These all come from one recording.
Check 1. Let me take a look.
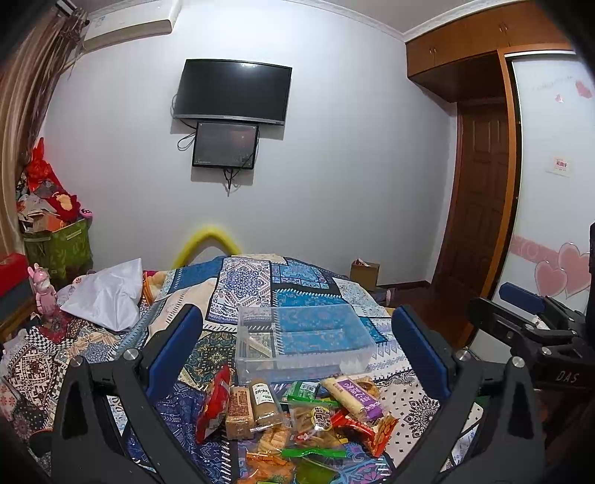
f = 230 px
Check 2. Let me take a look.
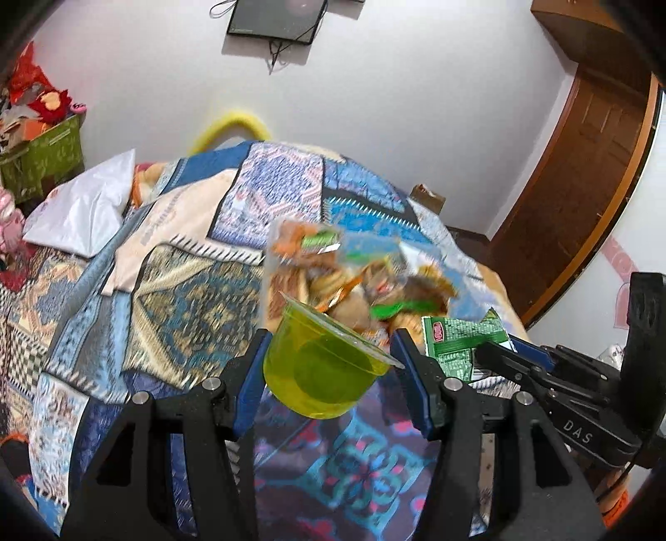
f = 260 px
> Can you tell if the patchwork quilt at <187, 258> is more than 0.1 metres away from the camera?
Yes.
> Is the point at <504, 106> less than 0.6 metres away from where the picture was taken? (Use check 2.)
No.
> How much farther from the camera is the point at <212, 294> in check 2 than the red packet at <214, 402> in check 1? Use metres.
0.070 metres.
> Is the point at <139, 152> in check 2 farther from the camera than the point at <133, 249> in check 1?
No.
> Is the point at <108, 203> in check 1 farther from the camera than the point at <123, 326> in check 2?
Yes.
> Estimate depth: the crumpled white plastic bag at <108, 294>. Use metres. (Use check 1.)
0.656 metres.
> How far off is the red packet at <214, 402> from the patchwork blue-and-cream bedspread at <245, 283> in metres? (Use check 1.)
0.463 metres.
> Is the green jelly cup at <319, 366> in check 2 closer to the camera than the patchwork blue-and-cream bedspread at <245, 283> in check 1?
Yes.
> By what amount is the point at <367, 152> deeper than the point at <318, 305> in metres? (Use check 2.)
1.123 metres.
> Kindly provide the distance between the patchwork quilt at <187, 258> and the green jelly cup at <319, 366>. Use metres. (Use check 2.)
0.281 metres.
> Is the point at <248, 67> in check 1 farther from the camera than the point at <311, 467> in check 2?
Yes.
